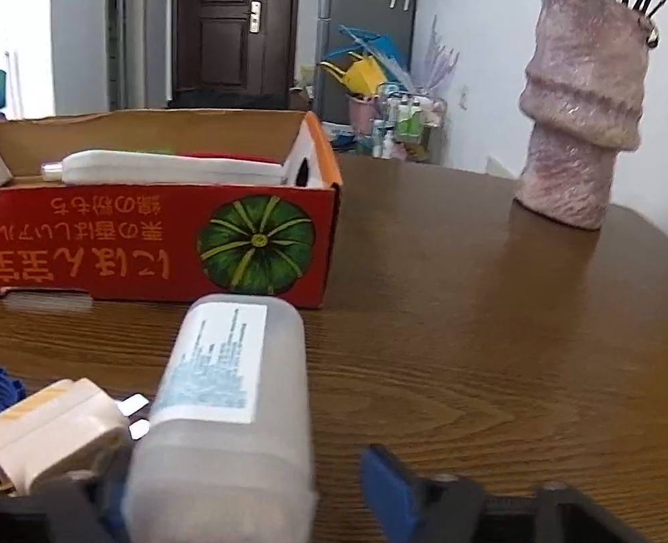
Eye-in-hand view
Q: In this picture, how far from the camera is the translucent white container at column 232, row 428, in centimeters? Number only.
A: 10.5
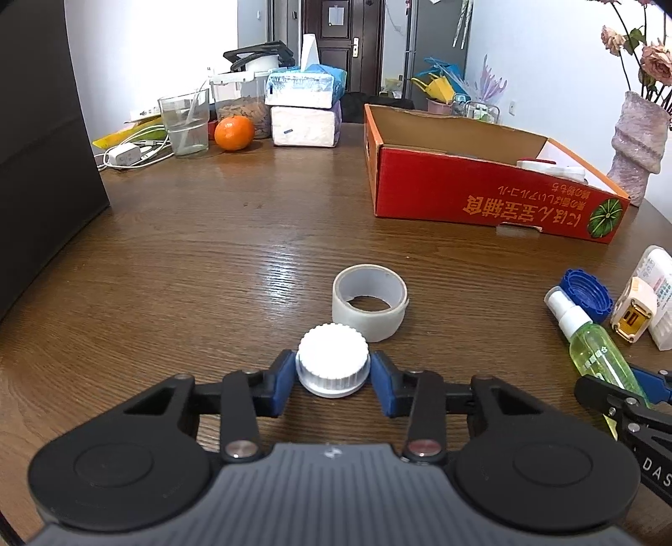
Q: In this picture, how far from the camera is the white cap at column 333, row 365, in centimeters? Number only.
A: 15.0
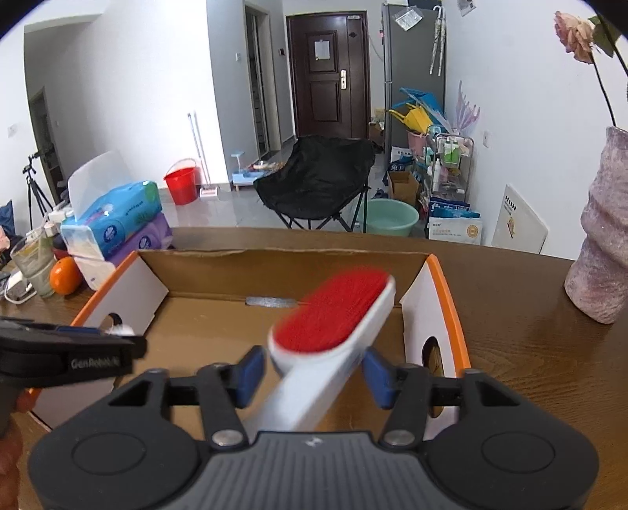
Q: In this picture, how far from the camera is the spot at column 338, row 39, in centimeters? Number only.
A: 311.2
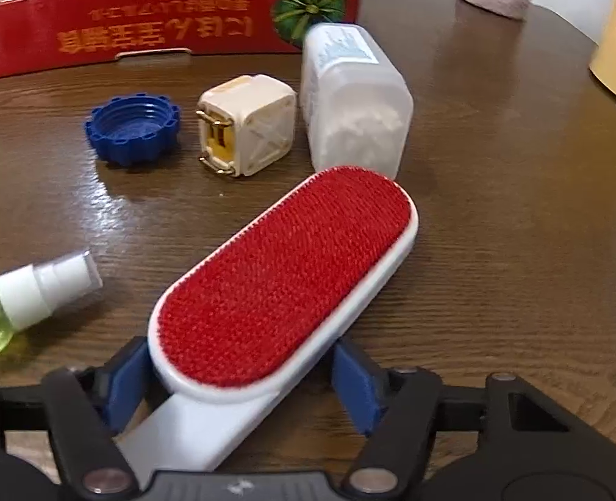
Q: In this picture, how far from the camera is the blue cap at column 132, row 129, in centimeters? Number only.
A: 24.1
